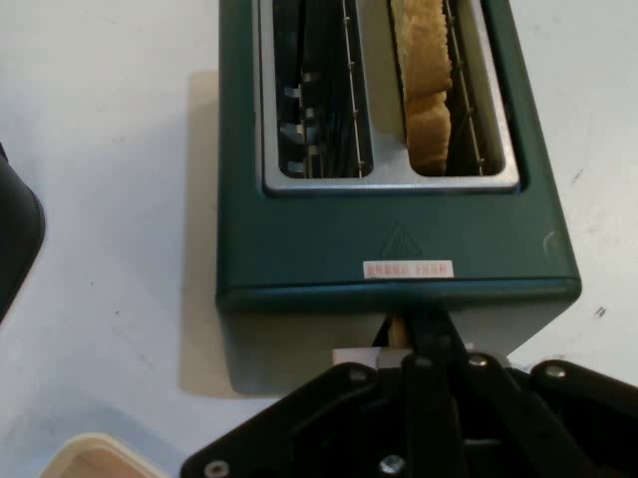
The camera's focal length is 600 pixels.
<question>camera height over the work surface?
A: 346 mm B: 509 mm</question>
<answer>A</answer>
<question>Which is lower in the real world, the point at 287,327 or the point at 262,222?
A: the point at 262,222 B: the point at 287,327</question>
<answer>B</answer>
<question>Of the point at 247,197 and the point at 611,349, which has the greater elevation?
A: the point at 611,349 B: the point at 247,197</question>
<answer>B</answer>
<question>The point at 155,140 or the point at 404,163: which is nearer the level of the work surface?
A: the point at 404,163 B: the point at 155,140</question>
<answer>B</answer>
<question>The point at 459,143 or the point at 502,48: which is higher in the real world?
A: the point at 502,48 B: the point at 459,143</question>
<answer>A</answer>
